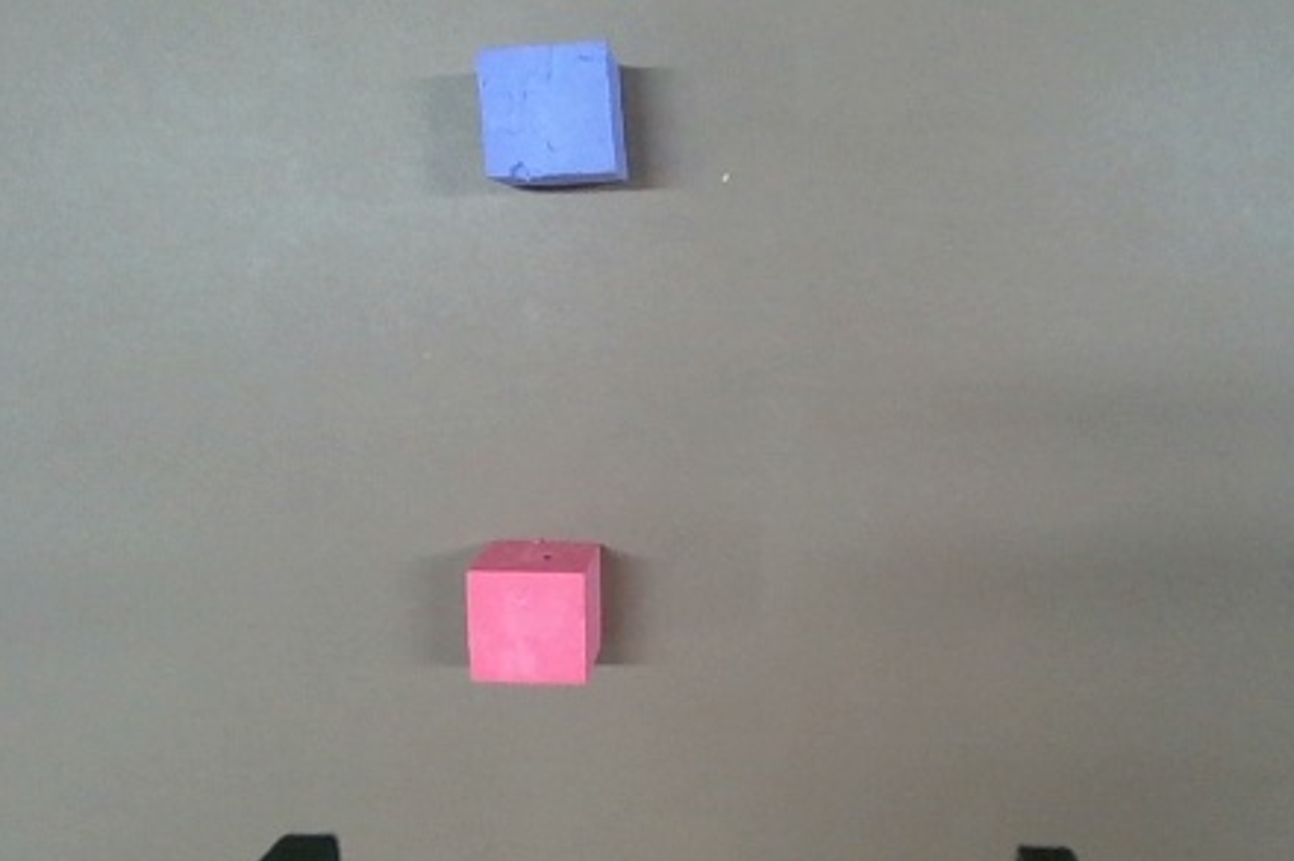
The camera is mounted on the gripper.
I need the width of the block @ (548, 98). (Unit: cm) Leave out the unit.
6.4

